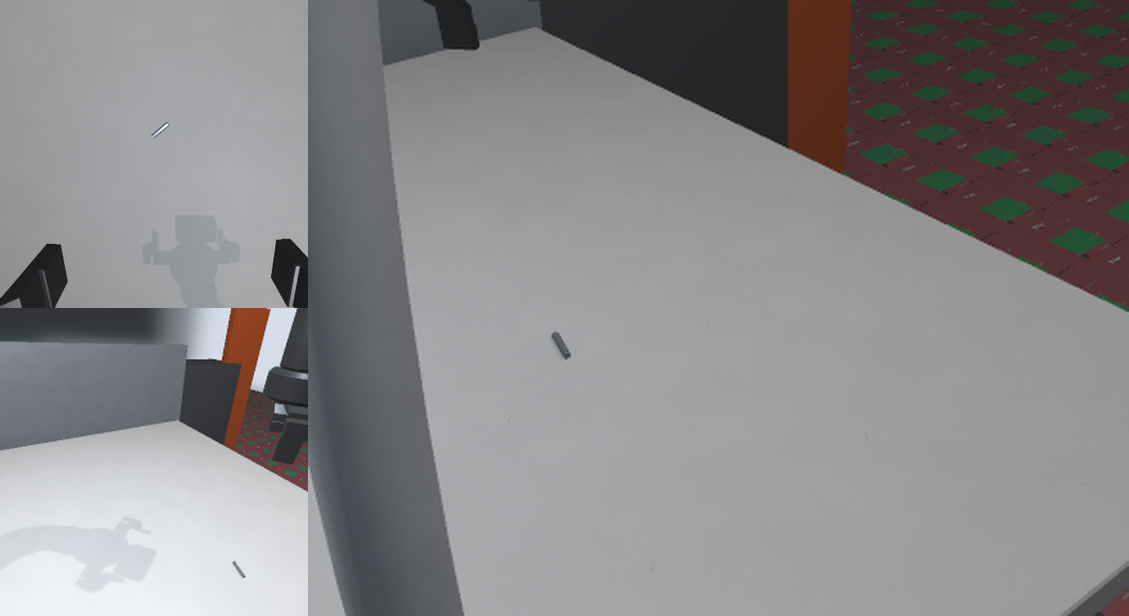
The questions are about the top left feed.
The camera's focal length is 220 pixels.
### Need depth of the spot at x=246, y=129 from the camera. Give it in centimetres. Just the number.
36.5

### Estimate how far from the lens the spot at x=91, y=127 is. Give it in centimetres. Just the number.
37.4

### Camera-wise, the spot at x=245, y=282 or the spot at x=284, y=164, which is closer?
spot at x=284, y=164

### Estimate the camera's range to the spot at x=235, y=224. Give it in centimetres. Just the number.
41.9

